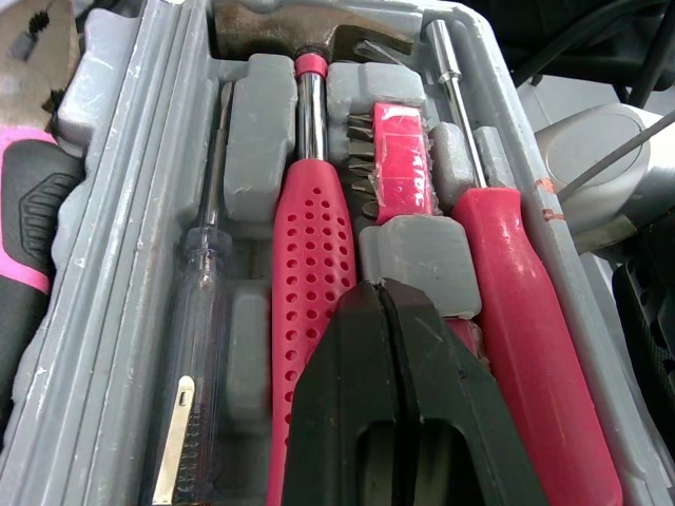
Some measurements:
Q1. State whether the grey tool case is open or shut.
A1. Open.

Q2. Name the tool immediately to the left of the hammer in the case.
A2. A screwdriver with a clear handle.

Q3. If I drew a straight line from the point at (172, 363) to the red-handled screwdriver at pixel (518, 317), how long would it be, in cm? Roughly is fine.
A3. 8 cm

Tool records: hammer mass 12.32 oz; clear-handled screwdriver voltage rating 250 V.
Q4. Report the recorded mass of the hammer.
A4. 12.32 oz

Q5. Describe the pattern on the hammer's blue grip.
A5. The grip is pinkish-red, with rows of round dimples.

